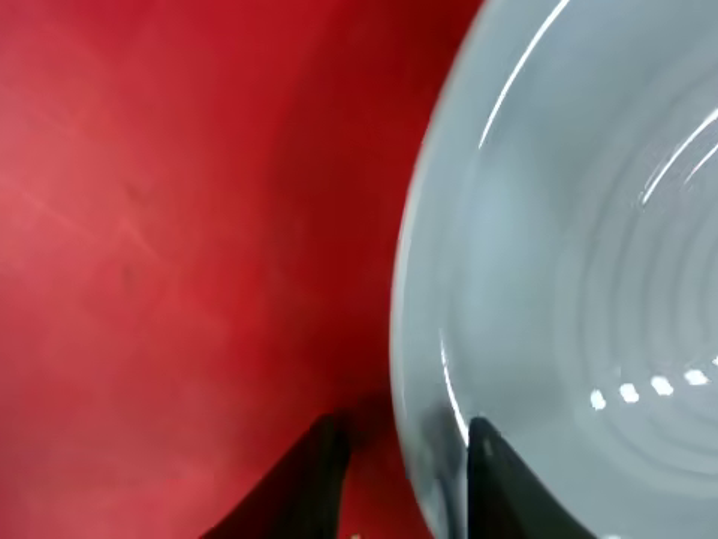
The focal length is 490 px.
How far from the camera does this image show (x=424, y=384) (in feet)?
0.31

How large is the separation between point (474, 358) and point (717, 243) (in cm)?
5.6

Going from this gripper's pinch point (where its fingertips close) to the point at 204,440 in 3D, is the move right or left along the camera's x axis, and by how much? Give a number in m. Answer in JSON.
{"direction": "left", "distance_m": 0.039}

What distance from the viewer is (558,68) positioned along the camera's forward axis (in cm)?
8.2

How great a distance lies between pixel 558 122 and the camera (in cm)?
8.5

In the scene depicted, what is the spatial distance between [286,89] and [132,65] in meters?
0.03

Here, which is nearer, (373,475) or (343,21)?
(343,21)

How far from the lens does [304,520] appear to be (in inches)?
2.64

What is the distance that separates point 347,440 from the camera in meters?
0.10

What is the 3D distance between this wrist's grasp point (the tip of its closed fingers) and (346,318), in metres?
0.03

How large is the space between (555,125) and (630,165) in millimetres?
17

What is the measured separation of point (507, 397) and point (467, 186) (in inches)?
1.74

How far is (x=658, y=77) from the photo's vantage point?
8.4 cm

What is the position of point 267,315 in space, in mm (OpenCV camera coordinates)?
(-17, 9, 95)

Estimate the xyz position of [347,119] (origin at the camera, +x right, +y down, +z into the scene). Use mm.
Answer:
(-2, -27, 88)

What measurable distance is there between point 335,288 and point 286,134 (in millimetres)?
30

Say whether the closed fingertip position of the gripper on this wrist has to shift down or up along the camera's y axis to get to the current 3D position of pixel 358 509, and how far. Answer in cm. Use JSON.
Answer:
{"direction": "down", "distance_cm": 2.0}

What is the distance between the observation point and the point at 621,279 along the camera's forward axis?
0.302 ft

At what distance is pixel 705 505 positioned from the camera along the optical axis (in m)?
0.12

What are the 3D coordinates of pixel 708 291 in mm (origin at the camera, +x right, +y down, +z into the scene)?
(75, 5, 96)

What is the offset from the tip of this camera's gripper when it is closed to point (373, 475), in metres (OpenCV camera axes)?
(-0.005, 0.011, 0.012)

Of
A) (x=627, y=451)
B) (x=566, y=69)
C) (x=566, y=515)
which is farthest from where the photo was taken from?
(x=627, y=451)

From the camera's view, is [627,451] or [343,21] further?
[627,451]

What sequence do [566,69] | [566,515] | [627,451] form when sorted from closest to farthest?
[566,515] → [566,69] → [627,451]

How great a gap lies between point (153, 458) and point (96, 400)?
1.6cm

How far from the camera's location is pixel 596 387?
0.325ft
